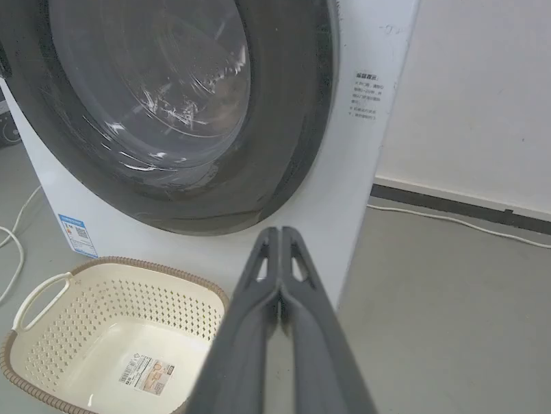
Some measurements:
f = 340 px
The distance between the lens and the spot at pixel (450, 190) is 93.3 centimeters.
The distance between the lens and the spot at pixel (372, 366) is 60.2 centimeters.
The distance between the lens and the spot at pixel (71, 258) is 78.5 centimeters.
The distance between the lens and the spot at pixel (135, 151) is 54.4 centimeters.
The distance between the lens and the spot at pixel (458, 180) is 91.4 centimeters.
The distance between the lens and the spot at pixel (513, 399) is 55.3 centimeters.
